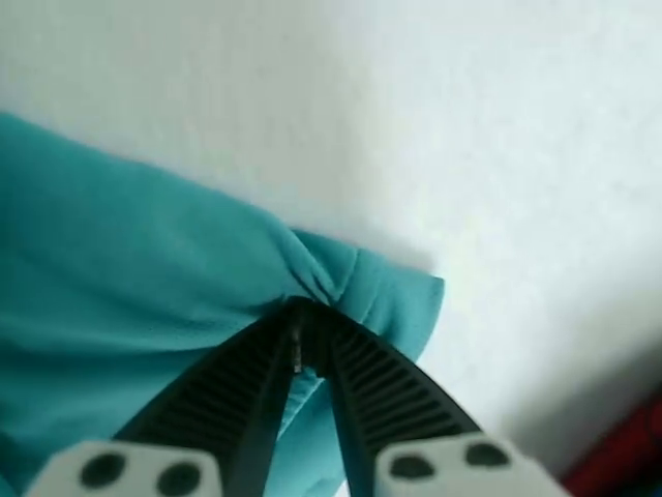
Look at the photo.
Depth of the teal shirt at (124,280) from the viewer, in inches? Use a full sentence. Relative to the camera, the teal shirt at (124,280) sits at a depth of 4.7 inches.
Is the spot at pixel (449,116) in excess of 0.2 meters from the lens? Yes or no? No
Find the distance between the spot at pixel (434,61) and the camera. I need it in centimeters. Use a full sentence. The range from the camera to the spot at pixel (434,61) is 11.5 centimeters.
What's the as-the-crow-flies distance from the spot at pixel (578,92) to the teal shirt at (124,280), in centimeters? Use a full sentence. The Euclidean distance from the spot at pixel (578,92) to the teal shirt at (124,280) measures 12.4 centimeters.
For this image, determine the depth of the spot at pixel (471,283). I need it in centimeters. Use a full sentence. The spot at pixel (471,283) has a depth from the camera of 13.2 centimeters.
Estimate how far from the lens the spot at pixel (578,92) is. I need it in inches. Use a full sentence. Measured from the camera, the spot at pixel (578,92) is 4.7 inches away.
